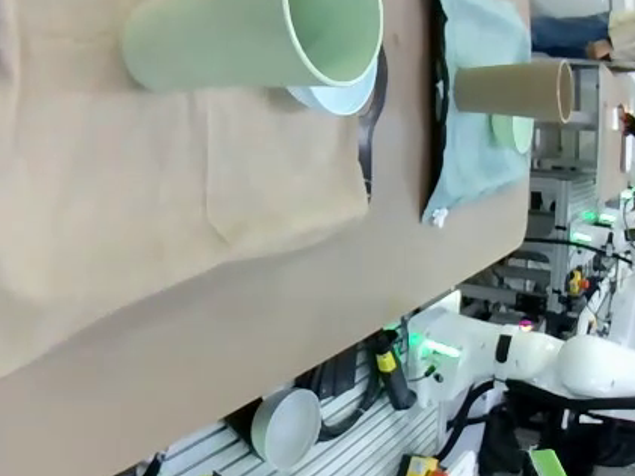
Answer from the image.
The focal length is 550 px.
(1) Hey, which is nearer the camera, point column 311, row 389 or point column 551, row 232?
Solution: point column 311, row 389
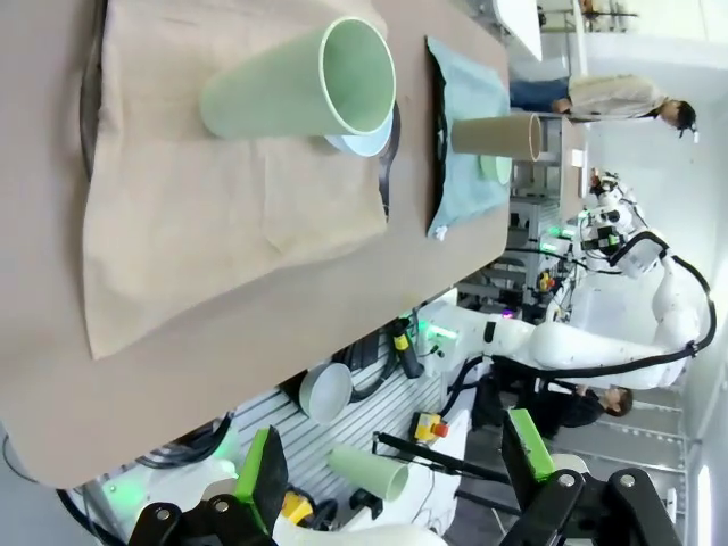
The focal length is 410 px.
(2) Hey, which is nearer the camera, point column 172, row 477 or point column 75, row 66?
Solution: point column 75, row 66
